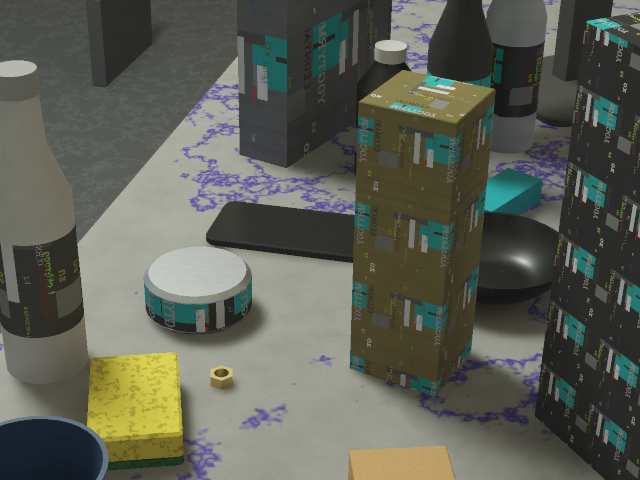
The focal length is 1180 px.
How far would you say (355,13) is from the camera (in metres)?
1.214

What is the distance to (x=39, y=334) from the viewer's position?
83.7cm

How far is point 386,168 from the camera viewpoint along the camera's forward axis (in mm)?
787

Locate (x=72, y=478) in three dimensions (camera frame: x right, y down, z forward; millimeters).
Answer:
(-145, 140, 692)

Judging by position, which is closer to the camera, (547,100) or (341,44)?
(341,44)

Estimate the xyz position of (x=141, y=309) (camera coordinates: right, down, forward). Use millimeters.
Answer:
(-143, 56, 947)

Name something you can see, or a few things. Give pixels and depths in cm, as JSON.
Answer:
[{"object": "sponge", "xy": [137, 409], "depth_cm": 79.0}, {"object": "bottle", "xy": [36, 242], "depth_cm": 80.2}]

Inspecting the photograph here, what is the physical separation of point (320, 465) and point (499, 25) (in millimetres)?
547

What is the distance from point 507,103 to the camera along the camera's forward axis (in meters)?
1.190

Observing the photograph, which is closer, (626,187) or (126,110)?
(626,187)

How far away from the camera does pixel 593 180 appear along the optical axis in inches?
28.25

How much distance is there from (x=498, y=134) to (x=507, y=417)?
44.5 centimetres

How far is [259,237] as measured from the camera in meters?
1.037

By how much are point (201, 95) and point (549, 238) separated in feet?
7.865

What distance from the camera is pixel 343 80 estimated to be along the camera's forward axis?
123.0 centimetres

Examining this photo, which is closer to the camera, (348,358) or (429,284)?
(429,284)

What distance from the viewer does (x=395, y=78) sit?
81.1 centimetres

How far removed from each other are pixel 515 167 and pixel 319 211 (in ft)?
0.750
